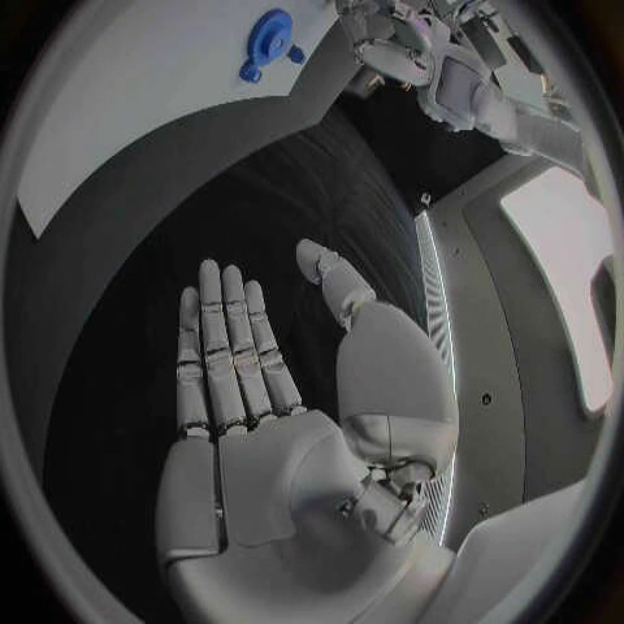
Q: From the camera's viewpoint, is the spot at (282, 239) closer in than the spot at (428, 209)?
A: Yes.
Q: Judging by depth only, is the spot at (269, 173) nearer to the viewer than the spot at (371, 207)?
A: Yes.
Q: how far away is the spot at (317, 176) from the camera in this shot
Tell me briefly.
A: The range from the camera to the spot at (317, 176) is 41.4 inches.
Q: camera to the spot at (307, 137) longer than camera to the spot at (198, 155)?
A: Yes.
